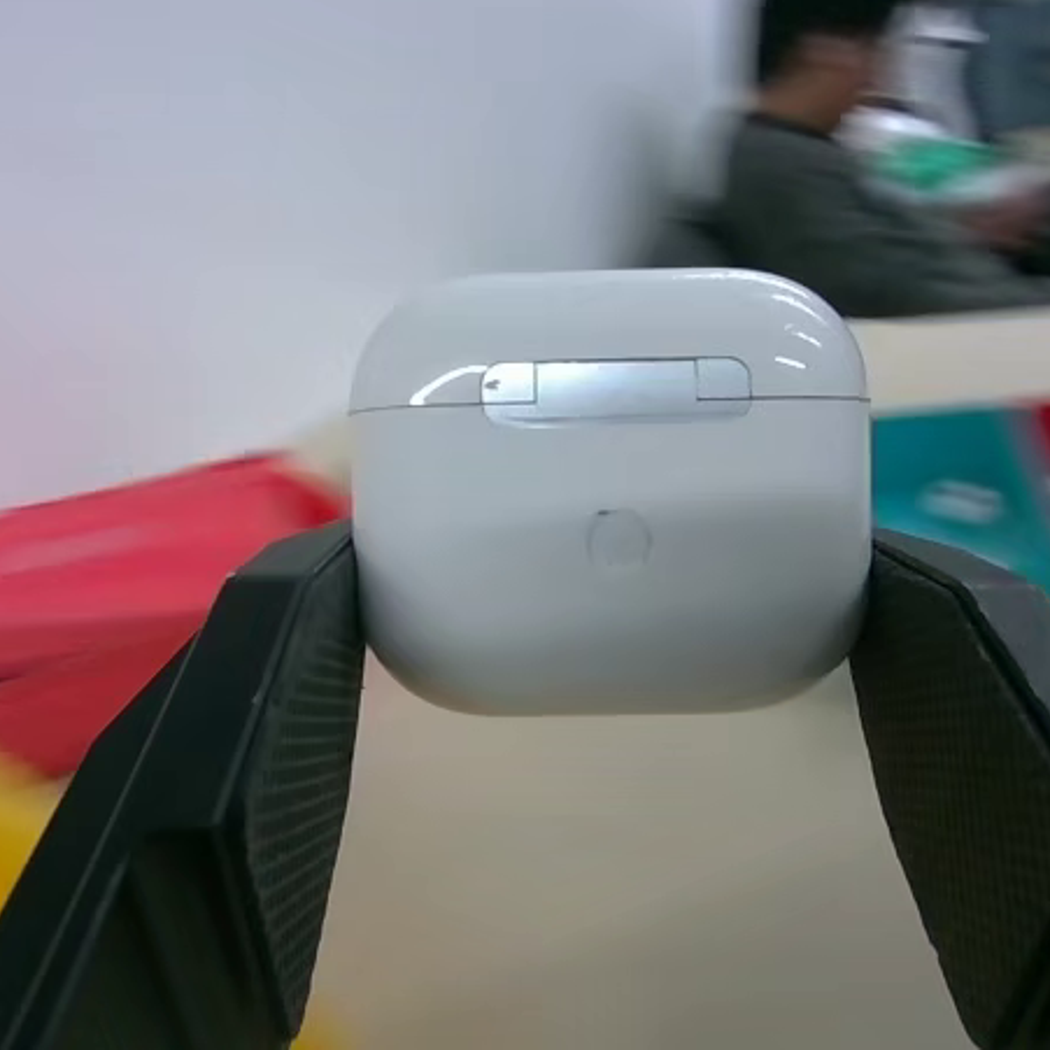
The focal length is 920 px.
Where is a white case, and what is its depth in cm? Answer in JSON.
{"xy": [613, 466], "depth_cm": 8.7}
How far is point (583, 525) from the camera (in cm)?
8.7
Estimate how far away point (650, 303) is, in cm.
8.9
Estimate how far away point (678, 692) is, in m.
0.090
